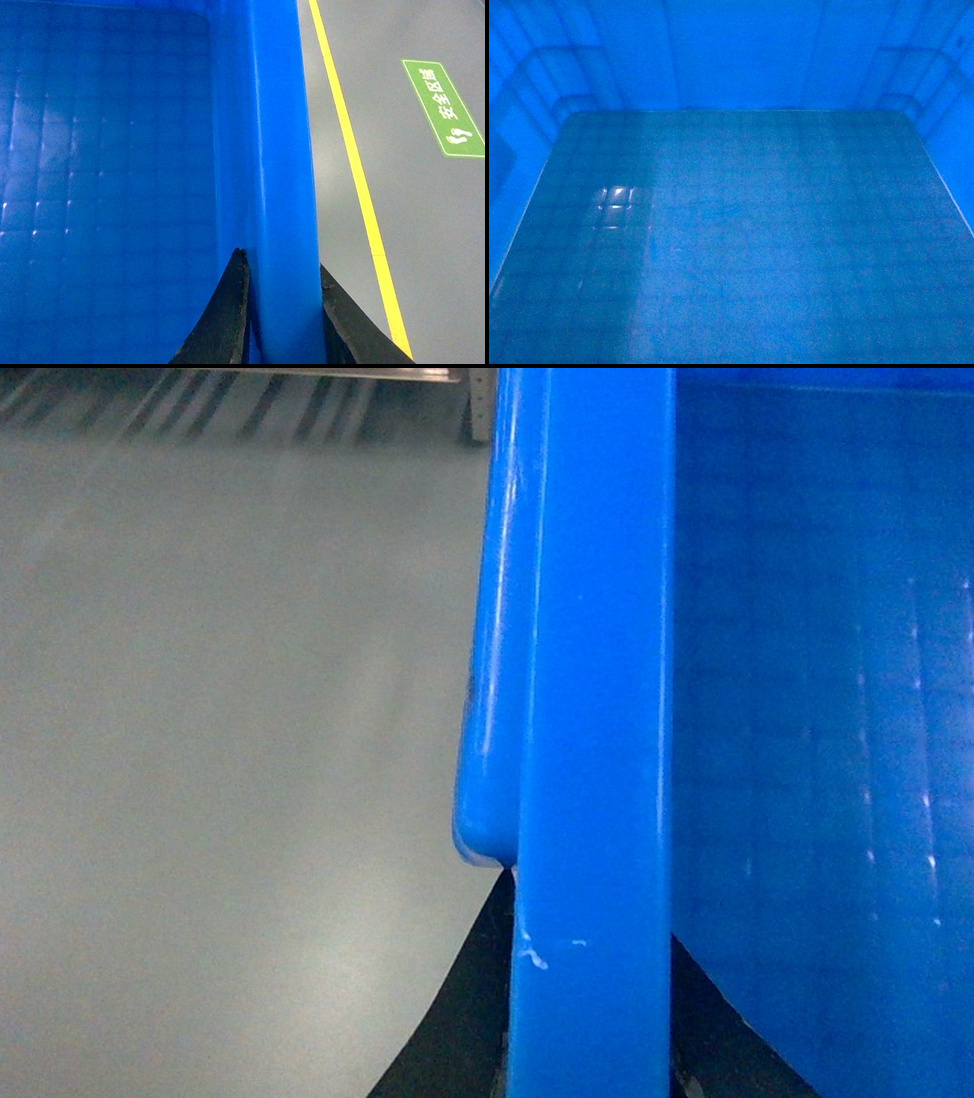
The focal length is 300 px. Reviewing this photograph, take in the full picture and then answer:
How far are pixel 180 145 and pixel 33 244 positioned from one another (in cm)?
12.4

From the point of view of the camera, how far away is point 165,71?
0.248 metres

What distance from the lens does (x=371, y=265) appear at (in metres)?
1.299

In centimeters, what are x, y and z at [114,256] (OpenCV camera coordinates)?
(-9.5, 4.8, 21.5)

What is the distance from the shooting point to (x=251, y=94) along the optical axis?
3.28 inches

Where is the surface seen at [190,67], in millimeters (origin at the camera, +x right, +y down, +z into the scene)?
(-48, -100, 251)

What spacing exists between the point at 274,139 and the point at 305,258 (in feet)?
0.102

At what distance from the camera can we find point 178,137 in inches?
9.38

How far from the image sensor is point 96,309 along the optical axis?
20.7cm

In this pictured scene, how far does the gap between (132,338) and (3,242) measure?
0.365 ft

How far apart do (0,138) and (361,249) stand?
135.5 centimetres

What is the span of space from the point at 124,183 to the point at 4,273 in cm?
9.8

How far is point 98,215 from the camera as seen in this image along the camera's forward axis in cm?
21.9

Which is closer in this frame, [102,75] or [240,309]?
[240,309]

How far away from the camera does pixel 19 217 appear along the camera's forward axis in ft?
0.699

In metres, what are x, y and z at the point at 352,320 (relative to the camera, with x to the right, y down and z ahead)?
(0.023, 0.029, 0.067)

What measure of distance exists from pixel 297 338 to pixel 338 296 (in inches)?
0.55

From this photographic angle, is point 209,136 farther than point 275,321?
Yes

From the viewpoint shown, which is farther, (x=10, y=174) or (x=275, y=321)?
(x=10, y=174)

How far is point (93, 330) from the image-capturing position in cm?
20.4

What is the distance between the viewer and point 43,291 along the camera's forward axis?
0.205m
